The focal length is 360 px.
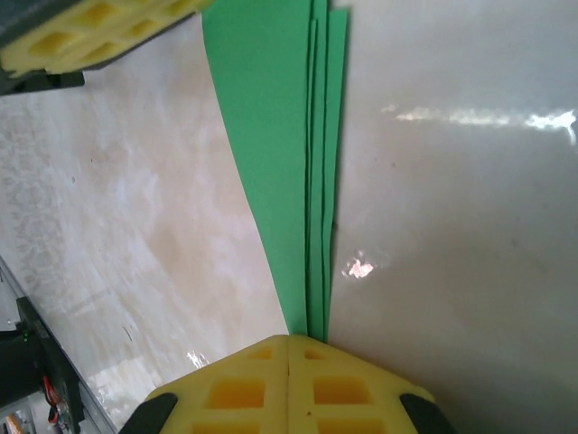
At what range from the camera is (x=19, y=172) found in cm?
30.2

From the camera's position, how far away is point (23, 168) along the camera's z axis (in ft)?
0.946

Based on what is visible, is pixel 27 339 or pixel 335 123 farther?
pixel 27 339

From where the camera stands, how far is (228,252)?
0.108m

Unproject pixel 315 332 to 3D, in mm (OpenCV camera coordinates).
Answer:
(6, 27, 86)

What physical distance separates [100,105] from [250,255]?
10.7 cm

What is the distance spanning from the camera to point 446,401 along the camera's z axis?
6.7 cm

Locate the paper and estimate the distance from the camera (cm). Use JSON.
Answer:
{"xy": [289, 162], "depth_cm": 8.0}

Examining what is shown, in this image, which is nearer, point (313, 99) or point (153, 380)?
point (313, 99)

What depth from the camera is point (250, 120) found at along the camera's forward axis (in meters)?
0.086

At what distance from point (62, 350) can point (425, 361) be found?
1.193 feet

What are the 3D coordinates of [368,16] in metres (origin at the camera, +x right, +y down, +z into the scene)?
(0.014, -0.036, 0.063)

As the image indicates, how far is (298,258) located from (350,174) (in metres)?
0.024

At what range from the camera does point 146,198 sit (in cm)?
14.0

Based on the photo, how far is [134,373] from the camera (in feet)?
0.640

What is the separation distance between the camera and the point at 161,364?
0.164 metres

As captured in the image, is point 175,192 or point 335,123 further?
point 175,192

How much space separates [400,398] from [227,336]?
0.228 ft
